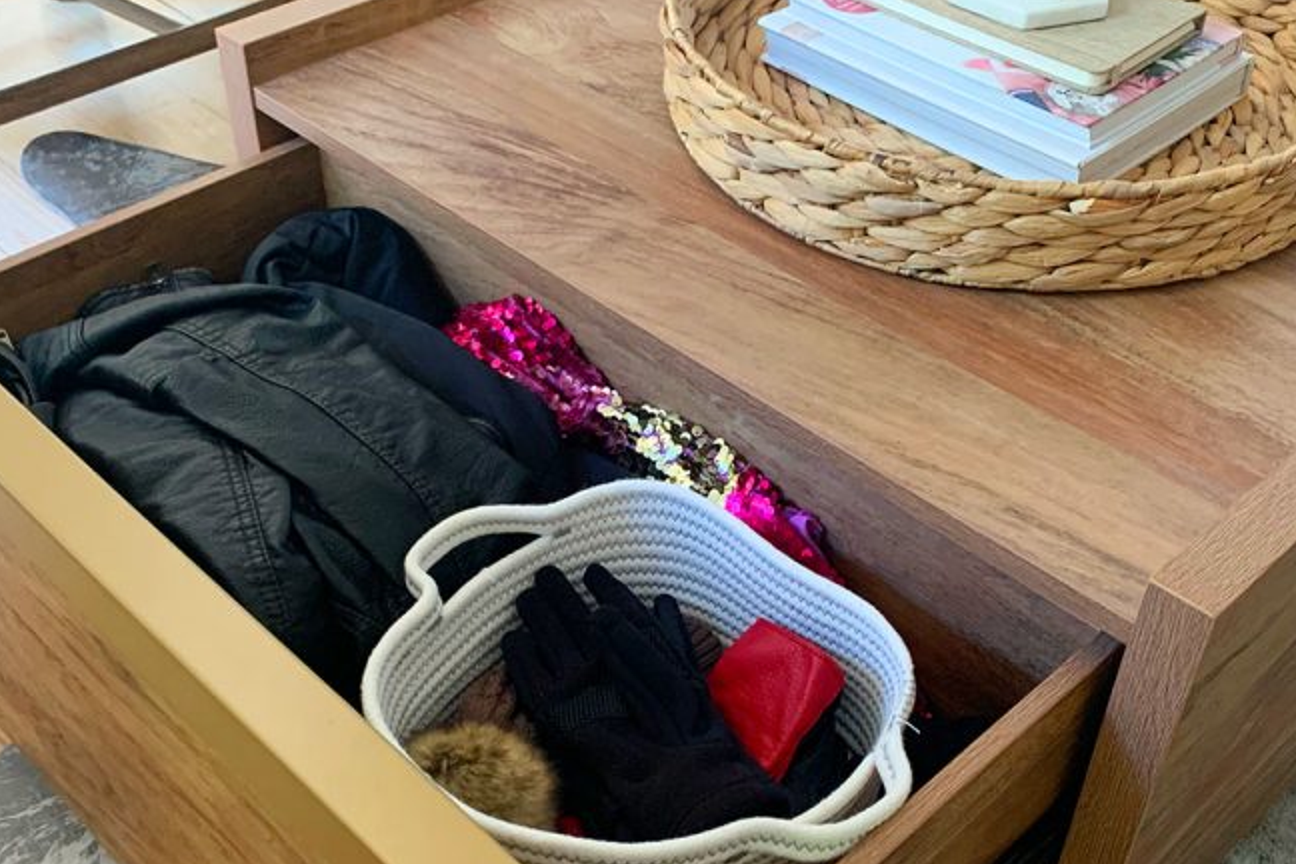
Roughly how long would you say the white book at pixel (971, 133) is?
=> Approx. 0.28 metres.
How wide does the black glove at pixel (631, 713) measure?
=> Approx. 0.09 metres.
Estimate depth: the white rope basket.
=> Approx. 1.23 metres.
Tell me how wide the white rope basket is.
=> Approx. 0.27 metres.
